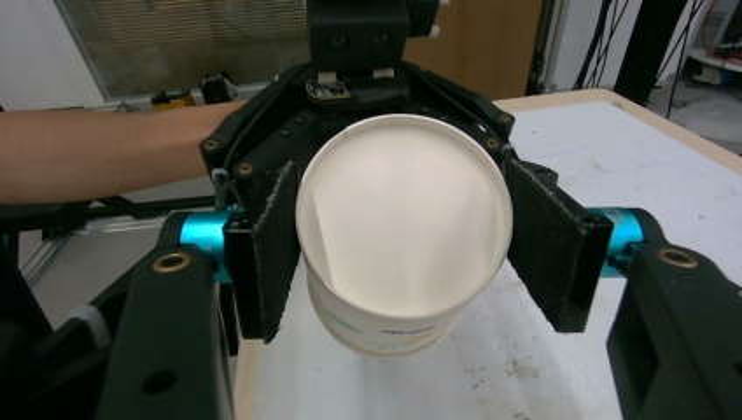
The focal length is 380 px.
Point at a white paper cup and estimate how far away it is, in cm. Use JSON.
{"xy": [405, 209], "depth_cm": 9.3}
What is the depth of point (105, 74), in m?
2.29
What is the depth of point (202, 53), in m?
2.33
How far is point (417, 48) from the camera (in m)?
1.79
